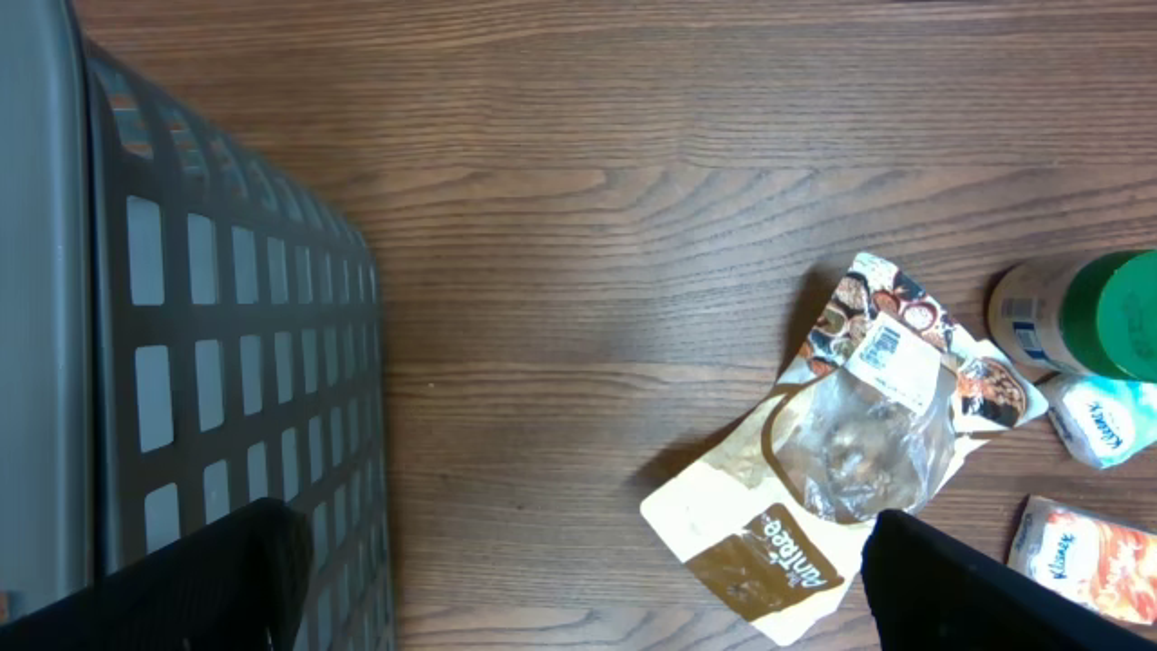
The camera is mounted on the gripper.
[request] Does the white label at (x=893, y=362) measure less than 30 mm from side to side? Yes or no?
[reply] No.
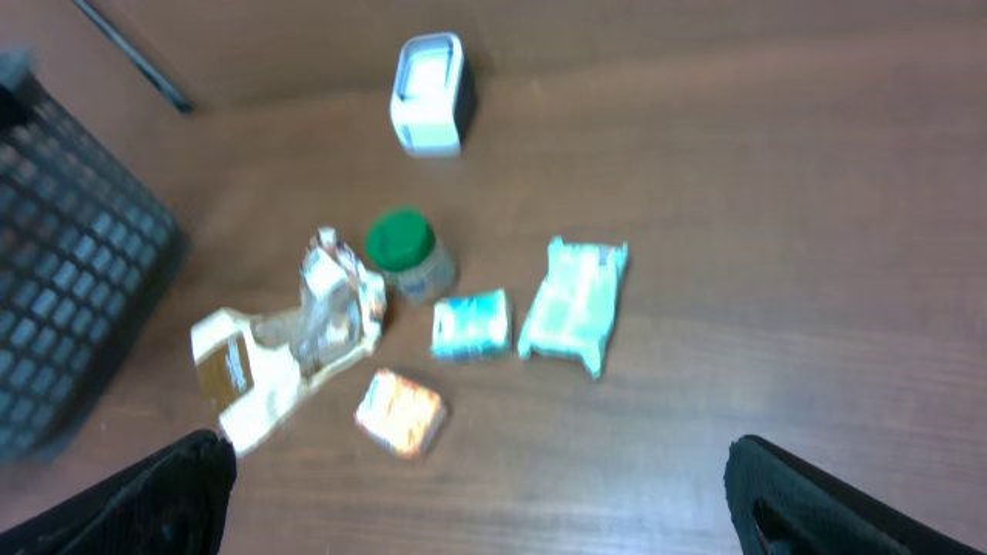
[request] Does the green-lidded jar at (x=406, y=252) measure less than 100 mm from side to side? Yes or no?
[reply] Yes.
